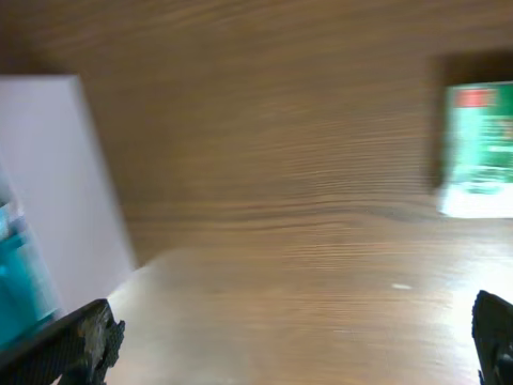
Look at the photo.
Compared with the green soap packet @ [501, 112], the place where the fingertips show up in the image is lower.
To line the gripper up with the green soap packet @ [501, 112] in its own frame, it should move 13.4 cm right and 2.8 cm up.
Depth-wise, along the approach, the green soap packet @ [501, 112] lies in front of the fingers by 13.9 cm.
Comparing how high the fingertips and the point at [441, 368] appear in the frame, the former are higher.
